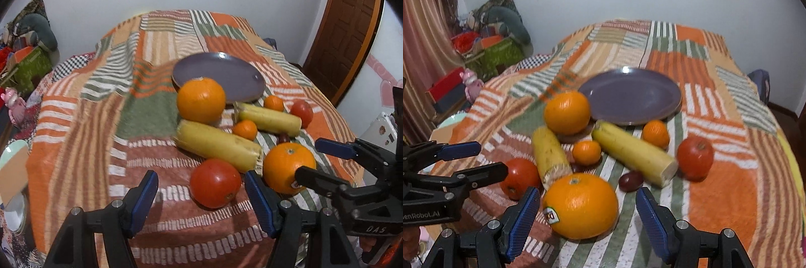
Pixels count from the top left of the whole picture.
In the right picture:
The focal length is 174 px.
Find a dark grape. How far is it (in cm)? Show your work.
Pixel: (631, 181)
Opposite edges: (618, 186), (642, 176)
Apparent size = √((642 - 618)² + (186 - 176)²) = 26 px
Physical size ≈ 2.7 cm
Depth = focal length · physical size / apparent size = 174 · 2.7 / 26 = 18.1 cm
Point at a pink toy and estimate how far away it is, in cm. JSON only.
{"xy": [471, 83], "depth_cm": 77.7}
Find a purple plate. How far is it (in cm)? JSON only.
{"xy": [634, 96], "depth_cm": 29.5}
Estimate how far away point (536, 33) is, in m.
1.34
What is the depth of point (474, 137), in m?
0.32
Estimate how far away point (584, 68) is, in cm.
42.0
